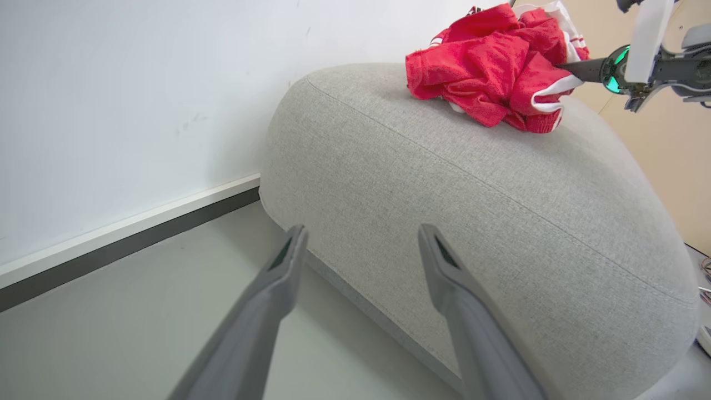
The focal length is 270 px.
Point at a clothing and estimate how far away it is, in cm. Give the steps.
Pixel: (485, 67)
Endpoints: (407, 73), (554, 67)
Size in the image = sqrt((554 - 407)**2 + (73 - 67)**2) = 147 px
True size ~ 16.3 cm
Distance from the camera = focal length * true size / size in the image = 270 * 16.3 / 147 = 29.9 cm
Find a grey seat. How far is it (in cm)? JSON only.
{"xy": [384, 164], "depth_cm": 30.3}
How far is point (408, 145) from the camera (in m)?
0.298
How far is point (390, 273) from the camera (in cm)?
33.1
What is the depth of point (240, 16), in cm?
37.5
